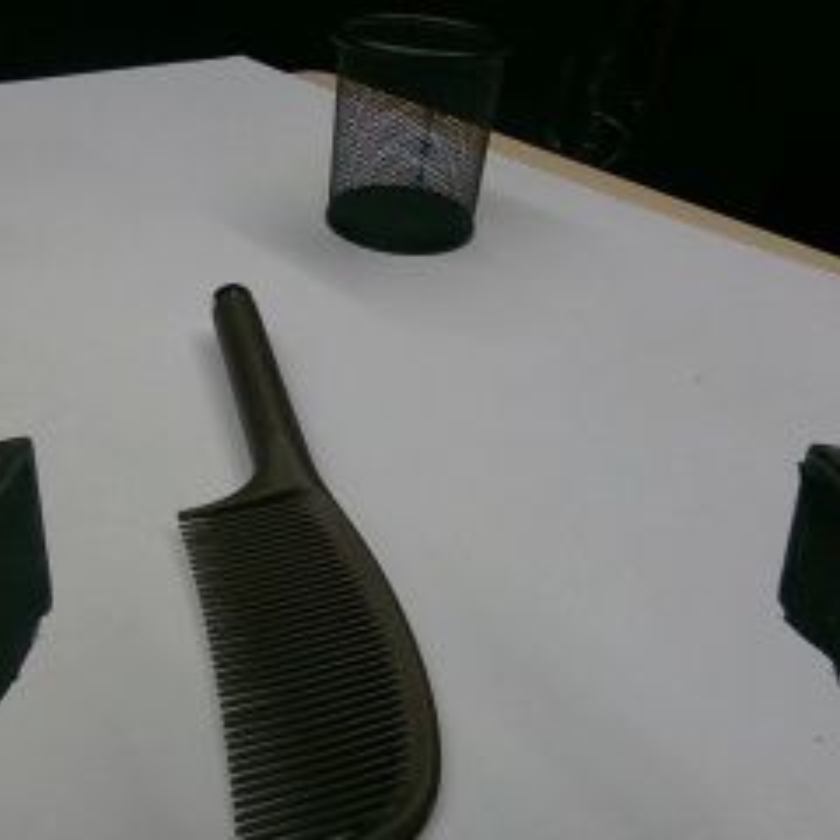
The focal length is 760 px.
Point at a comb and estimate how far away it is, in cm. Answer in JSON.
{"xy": [309, 645], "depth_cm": 18.8}
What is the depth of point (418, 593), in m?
0.219
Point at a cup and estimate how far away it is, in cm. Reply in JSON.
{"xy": [414, 134], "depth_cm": 36.2}
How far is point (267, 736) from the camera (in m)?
0.173
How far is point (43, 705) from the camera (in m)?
0.181
